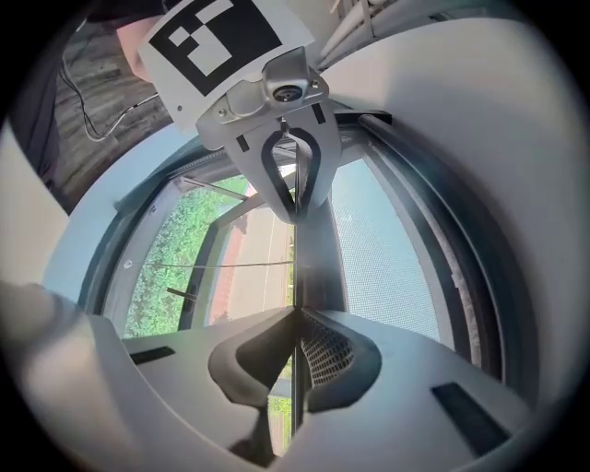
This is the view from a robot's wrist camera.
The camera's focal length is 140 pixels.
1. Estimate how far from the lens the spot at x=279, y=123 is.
I'd estimate 3.5 inches.
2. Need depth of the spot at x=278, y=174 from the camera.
Roughly 4.8 inches from the viewpoint.
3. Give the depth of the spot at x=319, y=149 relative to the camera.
Close to 4.2 inches.
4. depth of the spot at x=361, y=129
The camera is 11.3 inches from the spot at x=361, y=129.
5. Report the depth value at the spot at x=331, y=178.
Roughly 4.8 inches.
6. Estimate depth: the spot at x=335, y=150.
It's about 4.1 inches away.
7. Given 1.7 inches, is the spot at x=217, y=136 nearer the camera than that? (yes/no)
No
